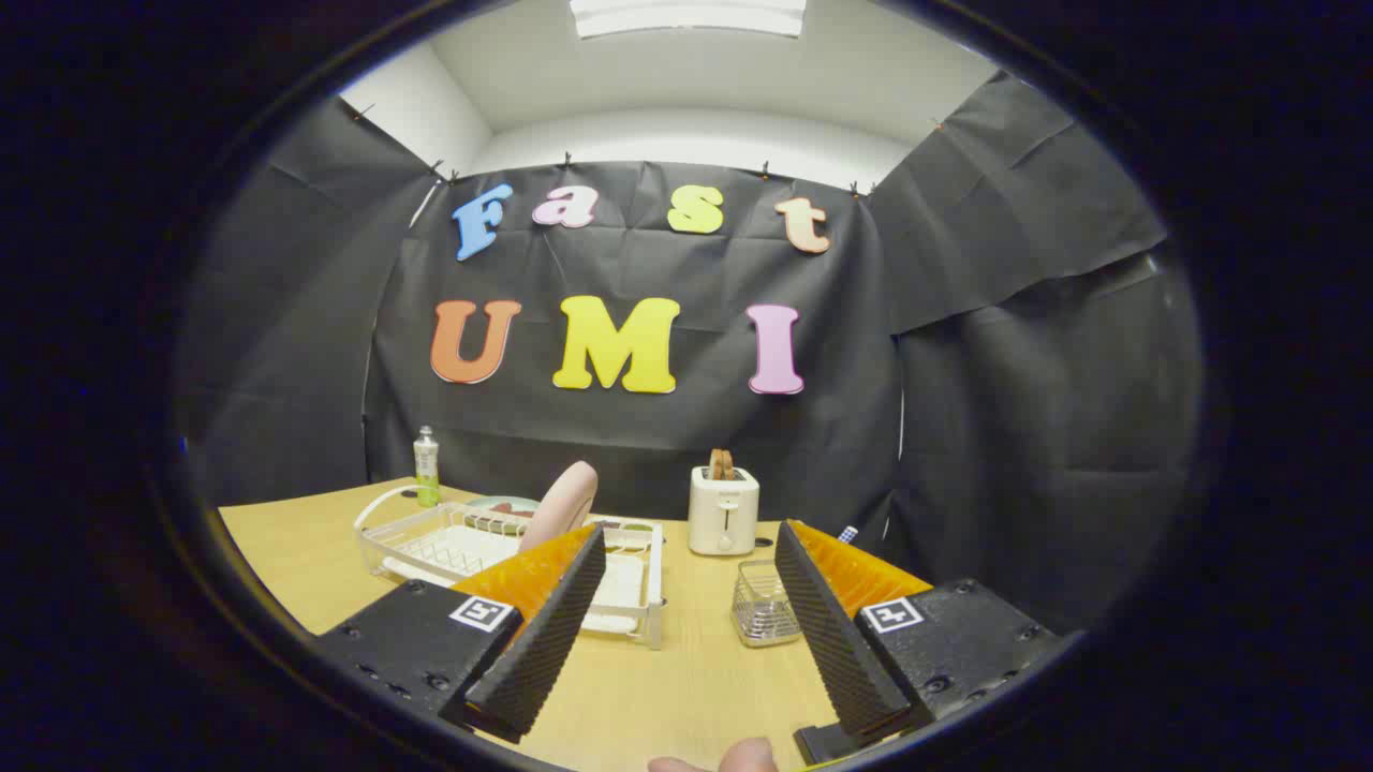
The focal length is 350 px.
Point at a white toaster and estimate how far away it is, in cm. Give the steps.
Position in the image: (723, 510)
Opposite edges: (688, 508), (756, 513)
Size in pixels = √((756 − 688)² + (513 − 508)²) = 68 px
Actual size ≈ 12.1 cm
Distance = focal length × actual size / size in pixels = 350 × 12.1 / 68 = 62.3 cm
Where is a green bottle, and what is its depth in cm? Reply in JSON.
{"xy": [427, 466], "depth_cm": 58.4}
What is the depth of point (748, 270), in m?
1.02
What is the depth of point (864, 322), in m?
1.01
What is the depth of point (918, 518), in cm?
78.3
